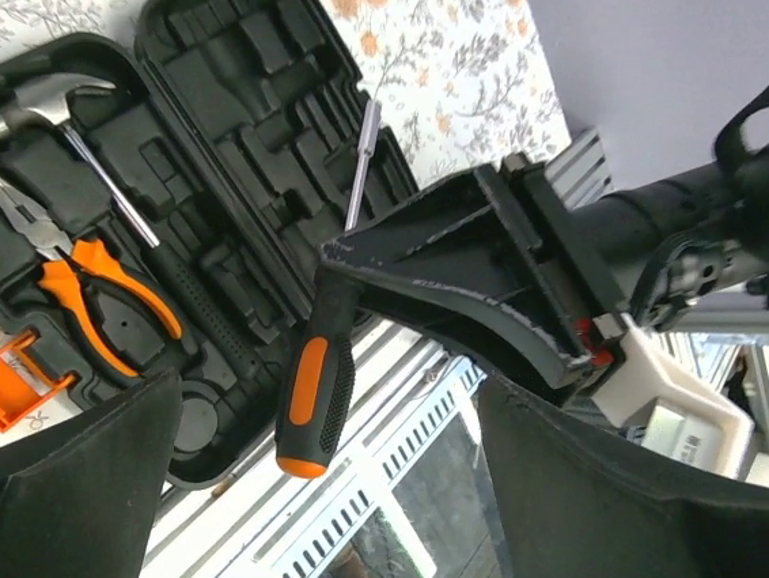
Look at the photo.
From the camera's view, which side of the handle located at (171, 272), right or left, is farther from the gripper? left
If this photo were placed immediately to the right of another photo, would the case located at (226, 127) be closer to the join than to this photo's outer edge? yes
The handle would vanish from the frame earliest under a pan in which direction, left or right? right
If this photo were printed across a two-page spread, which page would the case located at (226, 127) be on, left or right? left
